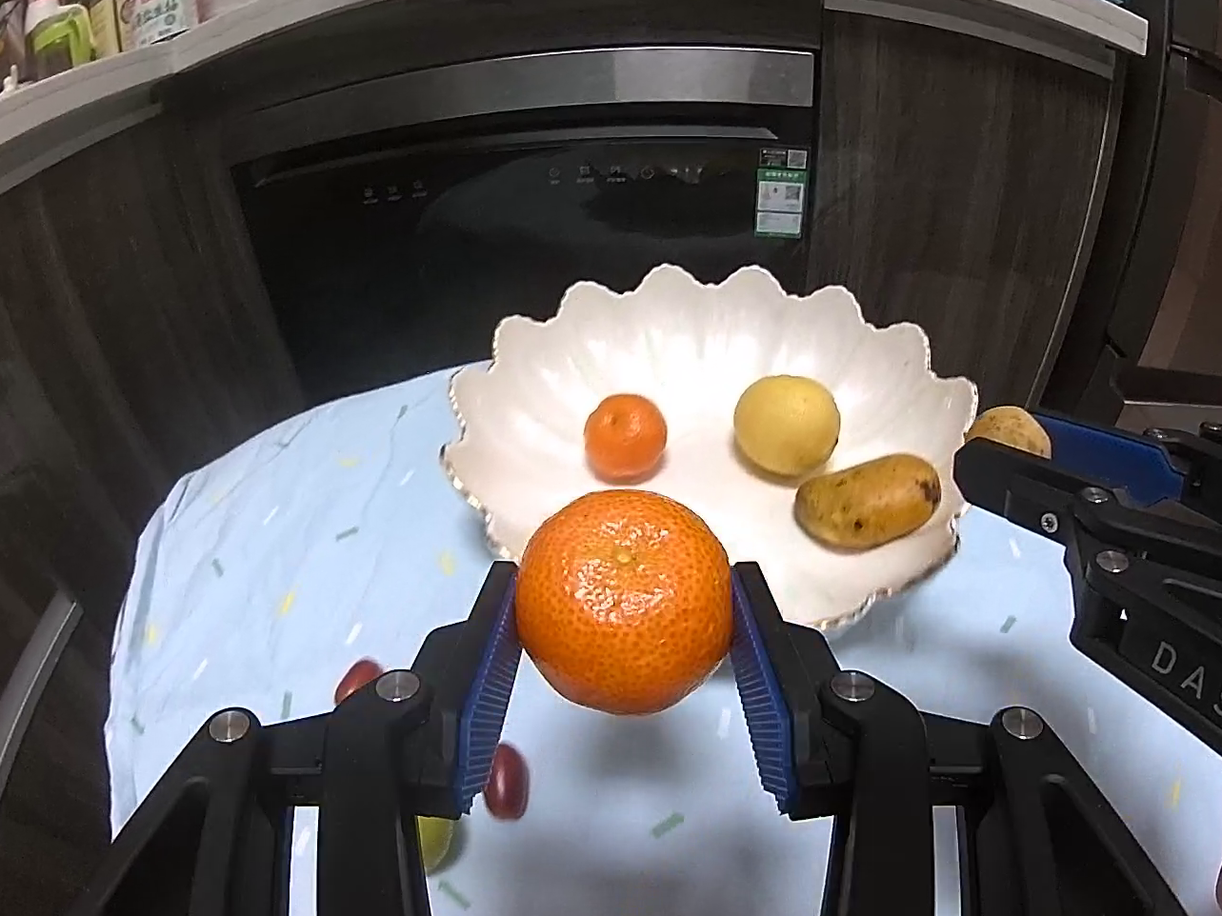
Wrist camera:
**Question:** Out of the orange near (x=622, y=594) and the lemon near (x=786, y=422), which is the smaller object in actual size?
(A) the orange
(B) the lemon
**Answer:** A

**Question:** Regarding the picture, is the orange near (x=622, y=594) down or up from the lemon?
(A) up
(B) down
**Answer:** B

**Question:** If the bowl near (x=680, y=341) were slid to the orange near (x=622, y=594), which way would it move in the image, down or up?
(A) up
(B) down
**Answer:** B

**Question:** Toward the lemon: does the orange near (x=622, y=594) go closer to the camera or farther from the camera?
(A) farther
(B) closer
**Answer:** A

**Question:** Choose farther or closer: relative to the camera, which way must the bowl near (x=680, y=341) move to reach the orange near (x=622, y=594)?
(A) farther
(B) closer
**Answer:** B

